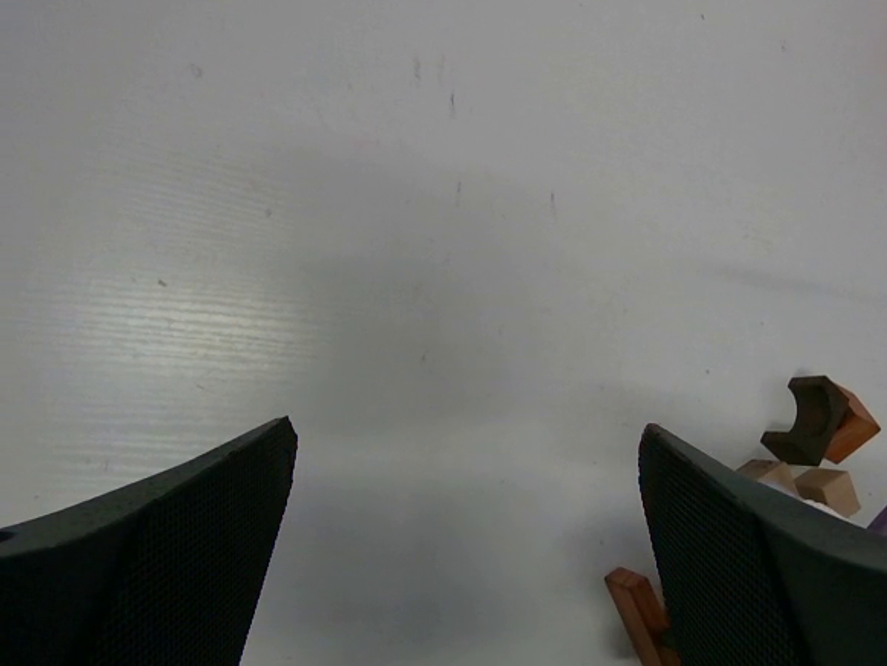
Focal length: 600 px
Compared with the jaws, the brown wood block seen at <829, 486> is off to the right.
